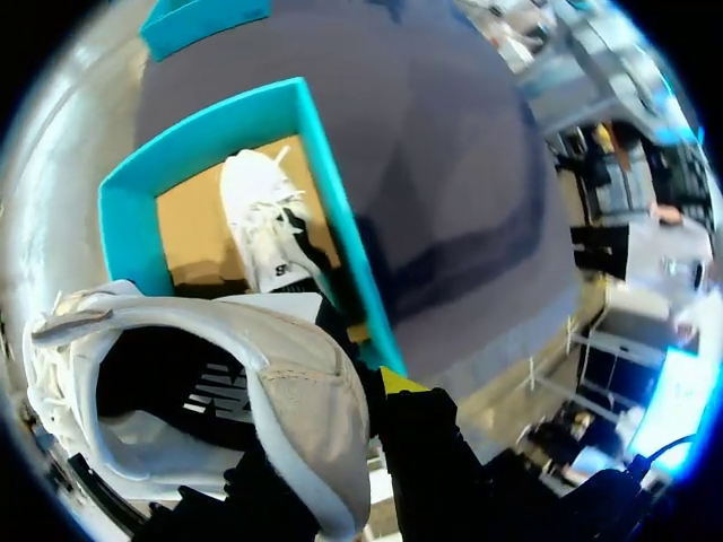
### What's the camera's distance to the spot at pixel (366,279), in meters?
0.231 meters

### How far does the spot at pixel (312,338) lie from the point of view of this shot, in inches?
3.3 inches

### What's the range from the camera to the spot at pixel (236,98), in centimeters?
18.4 centimeters

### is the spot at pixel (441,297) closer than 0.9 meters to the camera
yes

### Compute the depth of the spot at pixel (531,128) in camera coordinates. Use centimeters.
43.0 centimeters

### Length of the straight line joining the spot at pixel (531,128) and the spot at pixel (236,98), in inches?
27.1 inches

